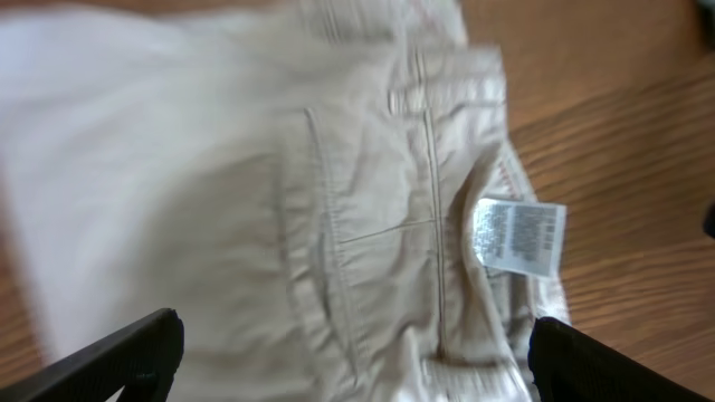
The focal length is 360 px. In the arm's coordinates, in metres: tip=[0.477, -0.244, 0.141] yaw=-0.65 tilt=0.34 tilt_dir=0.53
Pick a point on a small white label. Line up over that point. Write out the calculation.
Small white label: pixel (517, 241)
Where the gripper would land: (328, 223)
Gap right in the image ≈ 0.122 m
Gap up in the image ≈ -0.010 m
Image right, in the arm's axes = (cos(yaw), sin(yaw)) = (cos(-0.65), sin(-0.65)) = (0.796, -0.605)
Image up, in the arm's axes = (-sin(yaw), cos(yaw)) = (0.605, 0.796)
Move = gap right * image right + gap up * image up = 0.122 * (0.796, -0.605) + (-0.010) * (0.605, 0.796) = (0.091, -0.082) m
Goal = tip + move = (0.477, -0.244) + (0.091, -0.082) = (0.568, -0.326) m
Distance to move = sqrt(0.091^2 + (-0.082)^2) = 0.122 m
Lined up already (within 0.02 m)? 0.122 >= 0.02, so no
